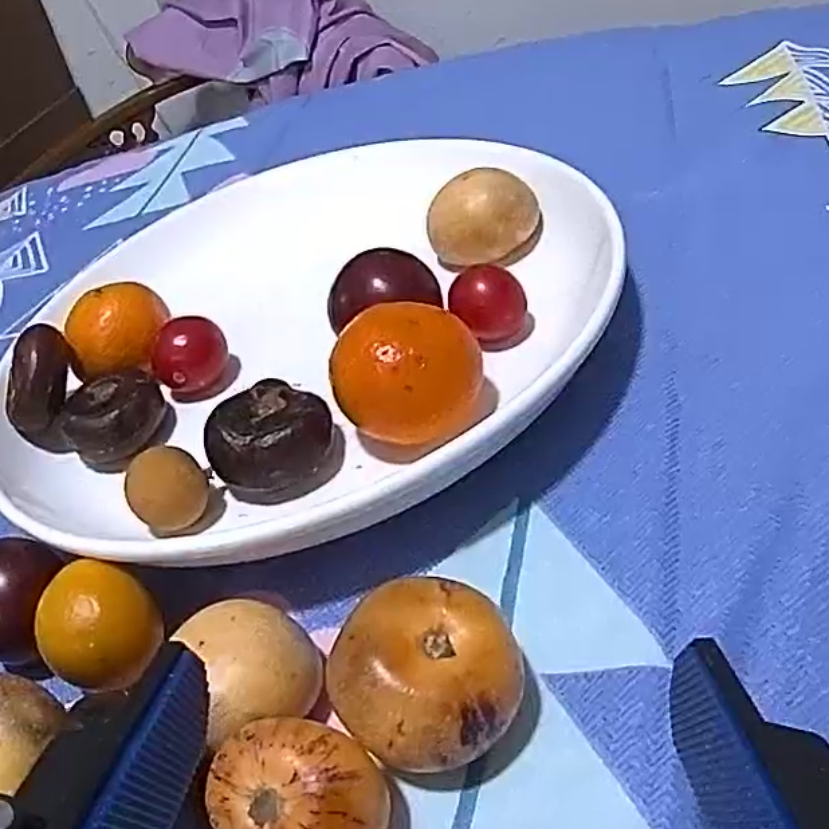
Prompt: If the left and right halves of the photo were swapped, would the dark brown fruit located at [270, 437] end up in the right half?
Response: yes

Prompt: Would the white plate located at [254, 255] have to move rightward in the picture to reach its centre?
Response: yes

